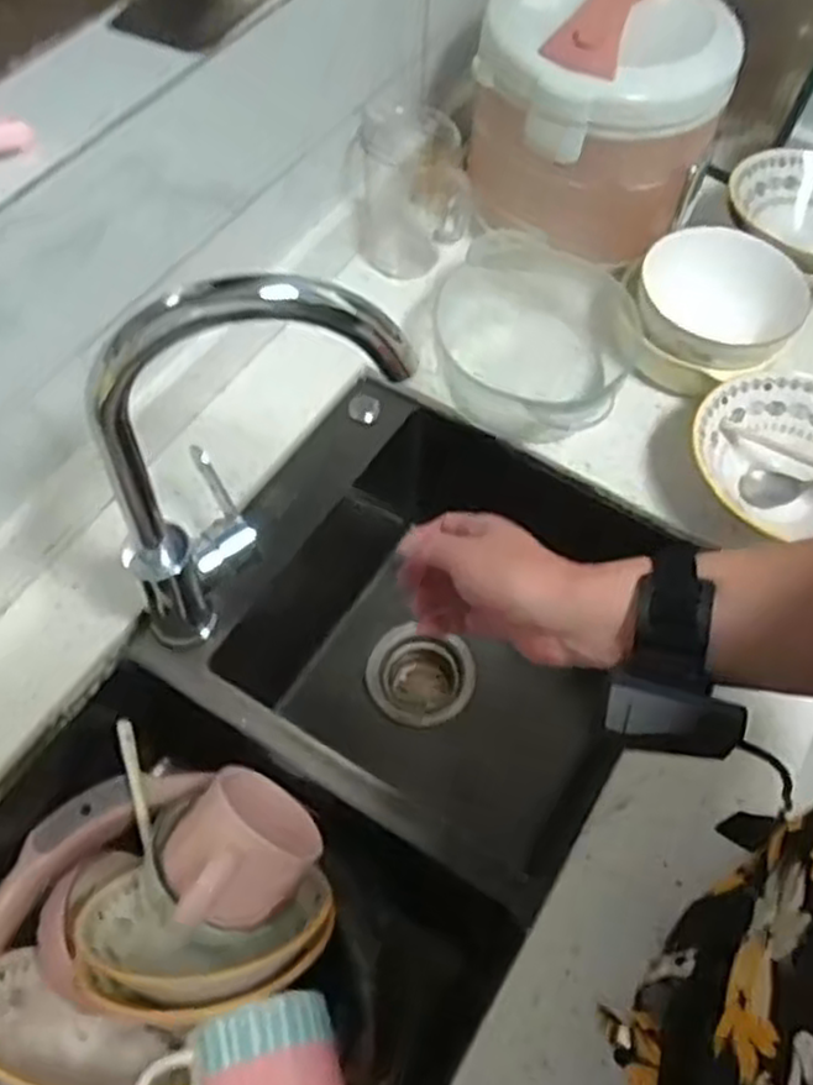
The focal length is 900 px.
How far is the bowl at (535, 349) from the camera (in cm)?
82.7
